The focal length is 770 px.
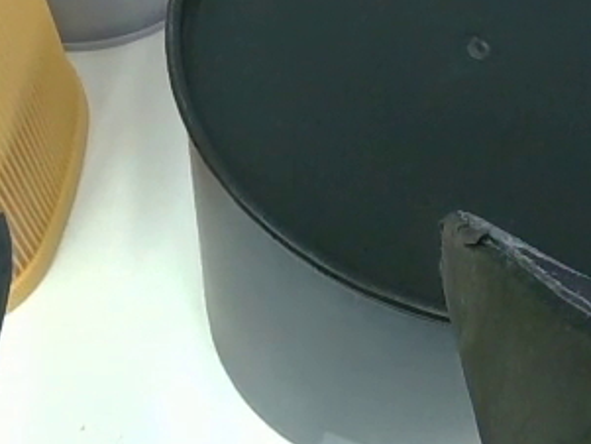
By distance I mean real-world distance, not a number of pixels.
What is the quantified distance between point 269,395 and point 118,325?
125mm

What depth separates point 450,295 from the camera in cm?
15.0

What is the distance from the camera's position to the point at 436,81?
0.283 meters

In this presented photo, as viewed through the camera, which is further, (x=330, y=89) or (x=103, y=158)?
(x=103, y=158)

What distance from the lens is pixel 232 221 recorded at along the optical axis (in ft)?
0.852

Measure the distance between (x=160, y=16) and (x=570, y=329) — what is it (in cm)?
53.4

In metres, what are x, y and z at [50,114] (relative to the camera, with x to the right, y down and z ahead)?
(-0.156, -0.068, 0.471)

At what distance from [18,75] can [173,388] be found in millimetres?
206

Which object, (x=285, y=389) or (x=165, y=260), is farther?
(x=165, y=260)

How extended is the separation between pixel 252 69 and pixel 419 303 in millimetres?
106

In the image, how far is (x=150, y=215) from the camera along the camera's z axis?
521 mm

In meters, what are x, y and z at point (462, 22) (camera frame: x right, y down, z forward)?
(0.064, -0.078, 0.297)

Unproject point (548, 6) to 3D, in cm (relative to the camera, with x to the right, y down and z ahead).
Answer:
(10.0, -8.5, 30.3)

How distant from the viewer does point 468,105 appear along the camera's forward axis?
0.279 m

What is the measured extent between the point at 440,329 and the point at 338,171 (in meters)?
0.061

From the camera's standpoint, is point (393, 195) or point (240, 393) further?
point (240, 393)

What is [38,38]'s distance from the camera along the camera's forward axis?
17.30 inches

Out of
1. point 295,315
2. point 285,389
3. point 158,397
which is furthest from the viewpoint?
point 158,397

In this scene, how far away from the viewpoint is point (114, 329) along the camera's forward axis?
0.483 meters

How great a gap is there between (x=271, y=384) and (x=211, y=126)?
17.2cm

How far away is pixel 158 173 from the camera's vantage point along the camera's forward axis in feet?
1.761

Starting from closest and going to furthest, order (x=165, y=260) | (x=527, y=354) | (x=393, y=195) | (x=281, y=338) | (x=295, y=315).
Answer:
1. (x=527, y=354)
2. (x=393, y=195)
3. (x=295, y=315)
4. (x=281, y=338)
5. (x=165, y=260)

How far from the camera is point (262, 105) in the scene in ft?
0.891
